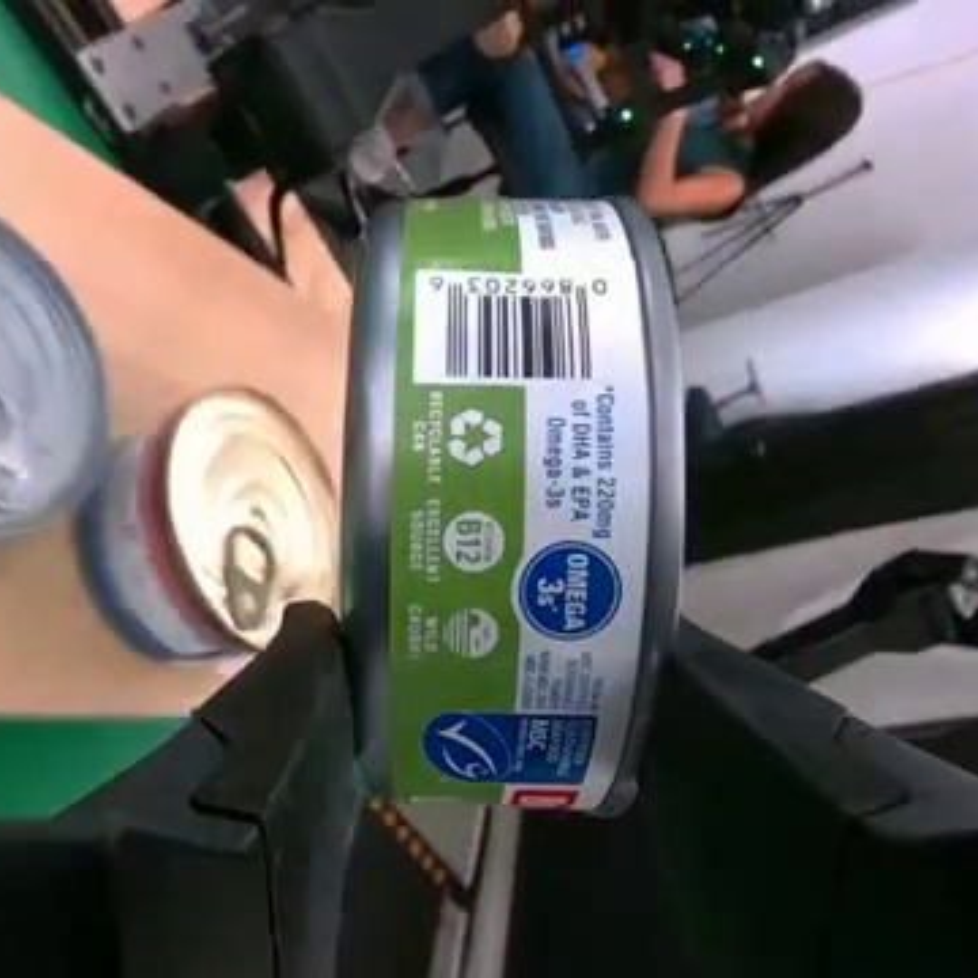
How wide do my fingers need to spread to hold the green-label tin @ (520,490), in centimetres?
3.3 cm

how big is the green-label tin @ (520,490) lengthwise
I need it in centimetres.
6.7 cm

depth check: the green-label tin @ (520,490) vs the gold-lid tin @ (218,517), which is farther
the gold-lid tin

